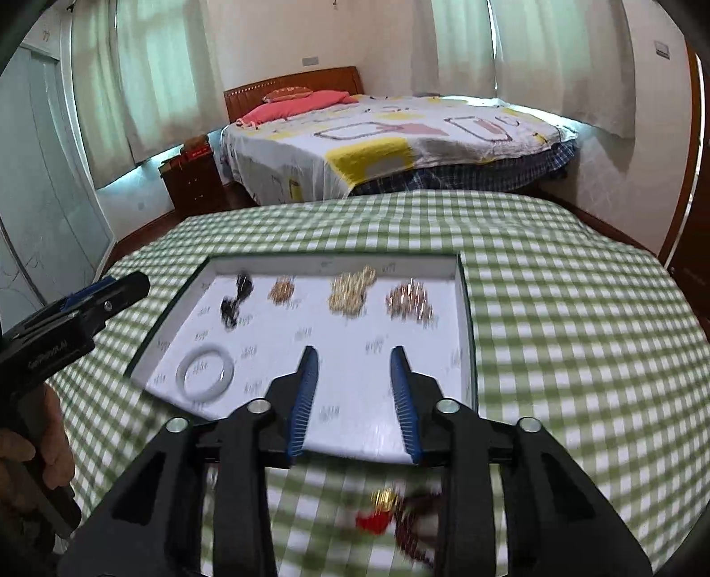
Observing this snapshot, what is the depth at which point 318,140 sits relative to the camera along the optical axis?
0.67m

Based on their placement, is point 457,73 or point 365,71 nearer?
point 457,73

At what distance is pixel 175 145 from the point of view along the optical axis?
5.665 feet

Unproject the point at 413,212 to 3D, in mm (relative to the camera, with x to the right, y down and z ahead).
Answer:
(101, -132, 460)

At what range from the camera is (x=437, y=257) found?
28.4cm

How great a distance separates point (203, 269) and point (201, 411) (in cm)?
20.3

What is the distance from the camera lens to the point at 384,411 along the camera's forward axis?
19.8cm

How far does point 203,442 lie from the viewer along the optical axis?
0.06 m

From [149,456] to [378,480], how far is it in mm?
159

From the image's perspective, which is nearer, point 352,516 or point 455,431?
point 455,431

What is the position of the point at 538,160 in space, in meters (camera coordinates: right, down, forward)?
(0.782, -0.545, 0.894)

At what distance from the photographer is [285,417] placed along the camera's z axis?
0.07m

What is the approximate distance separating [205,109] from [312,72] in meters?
1.06

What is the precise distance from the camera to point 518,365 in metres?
0.21

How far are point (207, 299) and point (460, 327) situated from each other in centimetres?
30.7

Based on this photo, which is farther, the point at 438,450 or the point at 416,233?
the point at 416,233

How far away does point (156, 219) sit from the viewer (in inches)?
78.78

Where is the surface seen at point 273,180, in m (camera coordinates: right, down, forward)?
(-0.291, -0.387, 0.905)

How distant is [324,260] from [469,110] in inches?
49.52

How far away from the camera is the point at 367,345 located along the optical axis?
0.814ft

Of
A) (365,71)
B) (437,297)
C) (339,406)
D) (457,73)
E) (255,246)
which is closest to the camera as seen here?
(339,406)

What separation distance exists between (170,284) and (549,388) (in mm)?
513

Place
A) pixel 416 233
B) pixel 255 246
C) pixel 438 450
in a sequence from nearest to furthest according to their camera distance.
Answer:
pixel 438 450
pixel 416 233
pixel 255 246
